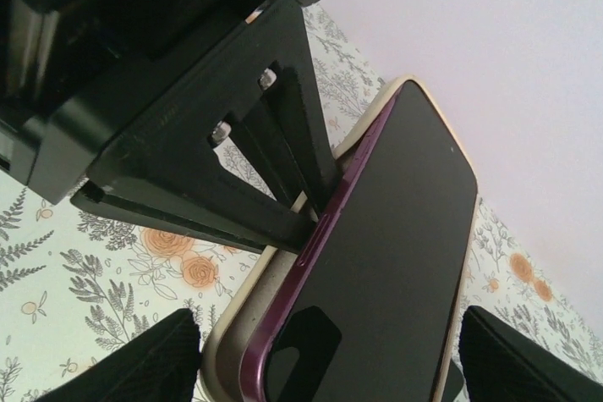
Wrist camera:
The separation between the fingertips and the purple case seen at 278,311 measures 2 cm.
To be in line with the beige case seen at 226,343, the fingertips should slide 3 cm left.
